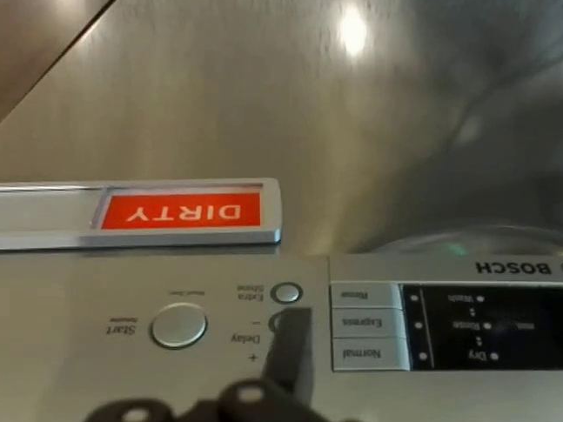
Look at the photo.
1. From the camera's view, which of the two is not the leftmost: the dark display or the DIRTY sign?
the dark display
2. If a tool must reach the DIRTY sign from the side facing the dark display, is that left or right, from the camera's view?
right
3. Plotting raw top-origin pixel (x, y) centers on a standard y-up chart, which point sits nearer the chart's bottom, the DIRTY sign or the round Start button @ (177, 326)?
the DIRTY sign
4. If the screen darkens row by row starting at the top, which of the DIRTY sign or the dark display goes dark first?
the DIRTY sign
